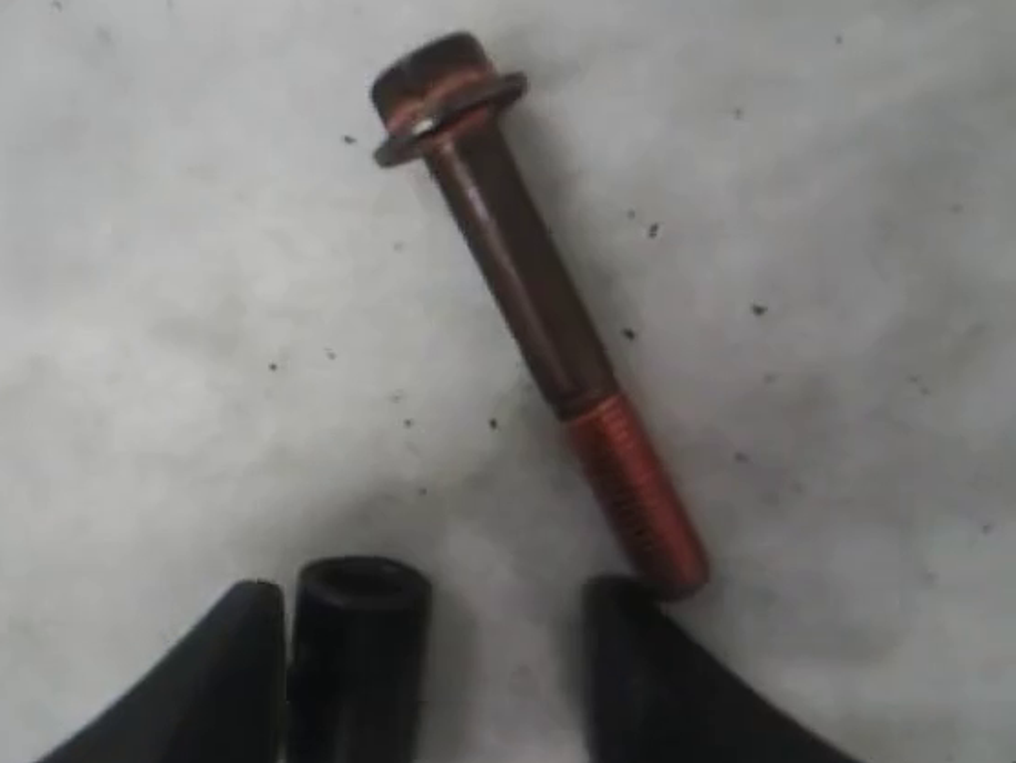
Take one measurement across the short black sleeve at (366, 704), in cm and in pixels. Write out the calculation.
True size ≈ 1.7 cm
Opposite edges: (288, 697), (418, 710)
Size in pixels = √((418 − 288)² + (710 − 697)²) = 131 px
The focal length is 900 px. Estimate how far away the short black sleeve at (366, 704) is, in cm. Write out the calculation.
Depth = focal length × true size ÷ size in pixels = 900 × 1.7 ÷ 131 = 11.7 cm
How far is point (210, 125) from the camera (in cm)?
12.7
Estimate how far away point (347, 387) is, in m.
0.127
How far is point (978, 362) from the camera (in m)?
0.109
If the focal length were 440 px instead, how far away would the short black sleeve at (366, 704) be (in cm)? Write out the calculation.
Depth = focal length × true size ÷ size in pixels = 440 × 1.7 ÷ 131 = 5.7 cm
